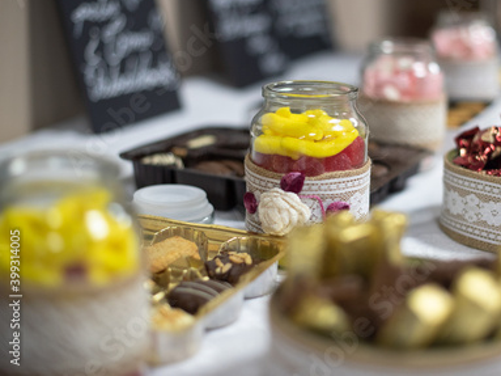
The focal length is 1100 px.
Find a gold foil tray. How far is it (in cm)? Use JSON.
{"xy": [208, 252], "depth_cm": 96.3}
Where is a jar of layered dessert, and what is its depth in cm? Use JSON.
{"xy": [306, 156], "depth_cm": 98.5}
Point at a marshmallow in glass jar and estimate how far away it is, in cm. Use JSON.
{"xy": [403, 93], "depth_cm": 132.0}
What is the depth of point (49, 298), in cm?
73.8
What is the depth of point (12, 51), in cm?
131.9
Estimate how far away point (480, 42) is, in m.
1.618
